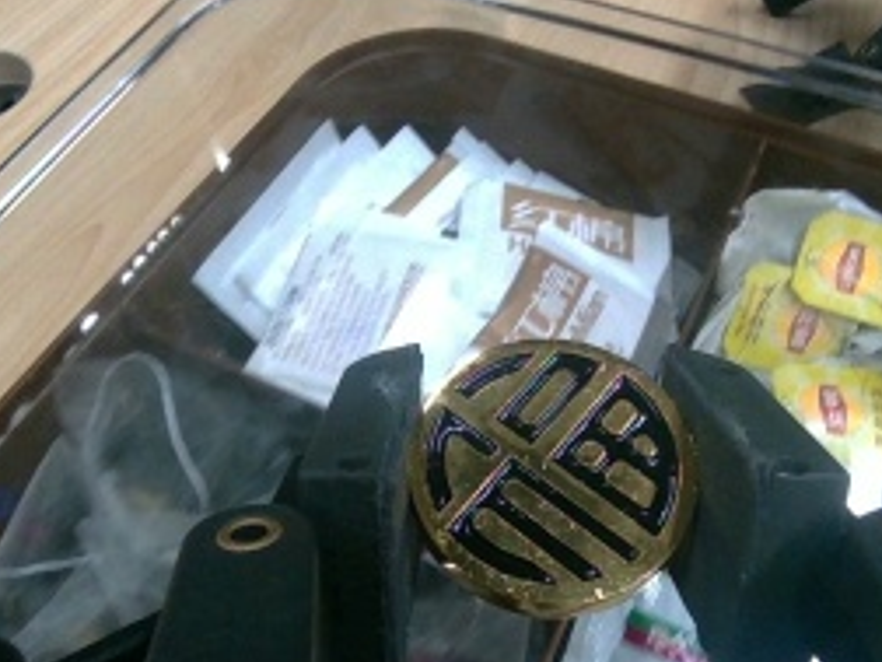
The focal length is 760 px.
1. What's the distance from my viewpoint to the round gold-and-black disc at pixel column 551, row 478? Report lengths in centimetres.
9.1 centimetres.
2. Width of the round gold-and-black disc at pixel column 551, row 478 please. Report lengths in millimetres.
34 millimetres.
